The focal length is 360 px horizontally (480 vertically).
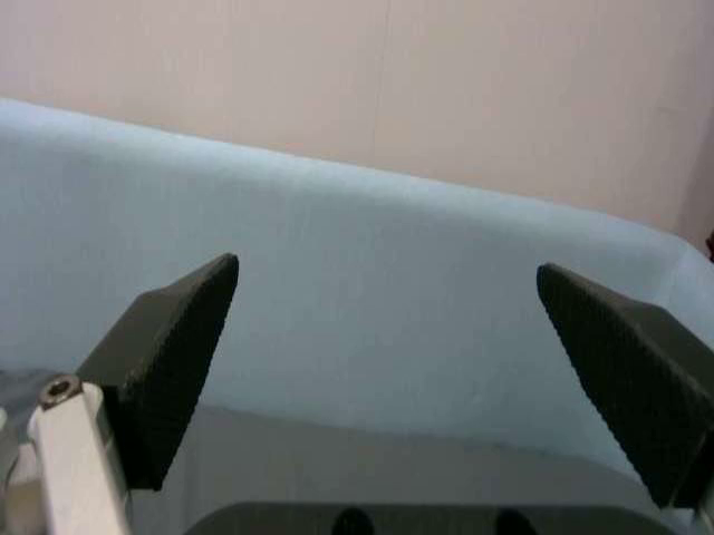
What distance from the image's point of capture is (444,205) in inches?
14.66

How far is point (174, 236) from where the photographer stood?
374 millimetres

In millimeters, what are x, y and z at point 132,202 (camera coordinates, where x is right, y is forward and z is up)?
(-226, 367, 51)

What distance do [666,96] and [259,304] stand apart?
60.7 centimetres

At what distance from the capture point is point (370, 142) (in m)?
0.486

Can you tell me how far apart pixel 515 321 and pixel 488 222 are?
0.298 ft

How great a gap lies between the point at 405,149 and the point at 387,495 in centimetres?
32.2

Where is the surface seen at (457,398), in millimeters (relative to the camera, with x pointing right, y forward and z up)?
(120, 417, -112)

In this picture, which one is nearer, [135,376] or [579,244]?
[135,376]

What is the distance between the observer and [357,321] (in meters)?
0.395

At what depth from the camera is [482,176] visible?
50.1 centimetres

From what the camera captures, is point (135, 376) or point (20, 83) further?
point (20, 83)

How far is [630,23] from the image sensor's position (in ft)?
1.618

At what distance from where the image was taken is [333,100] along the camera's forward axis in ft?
1.554

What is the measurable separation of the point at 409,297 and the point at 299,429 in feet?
0.566

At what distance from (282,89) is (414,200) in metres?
0.220

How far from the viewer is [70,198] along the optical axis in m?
0.366

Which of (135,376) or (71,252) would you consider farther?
(71,252)

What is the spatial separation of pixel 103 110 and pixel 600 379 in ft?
1.924

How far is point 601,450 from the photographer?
43.5 centimetres

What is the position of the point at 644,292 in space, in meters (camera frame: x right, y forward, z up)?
(0.312, 0.386, -0.019)
